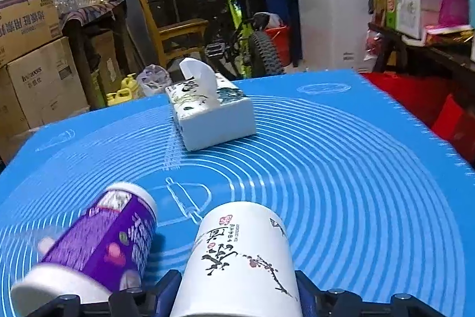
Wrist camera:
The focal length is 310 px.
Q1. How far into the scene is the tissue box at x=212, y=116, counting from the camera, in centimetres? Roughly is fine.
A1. around 33 cm

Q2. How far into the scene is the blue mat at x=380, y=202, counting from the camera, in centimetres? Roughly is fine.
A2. around 25 cm

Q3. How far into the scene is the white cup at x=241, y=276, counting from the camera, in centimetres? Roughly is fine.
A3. around 11 cm

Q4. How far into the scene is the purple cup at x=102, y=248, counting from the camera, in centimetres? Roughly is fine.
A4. around 16 cm

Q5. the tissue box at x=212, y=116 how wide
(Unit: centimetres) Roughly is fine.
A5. around 8 cm

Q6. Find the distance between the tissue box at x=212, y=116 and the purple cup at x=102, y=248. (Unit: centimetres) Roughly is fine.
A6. around 21 cm

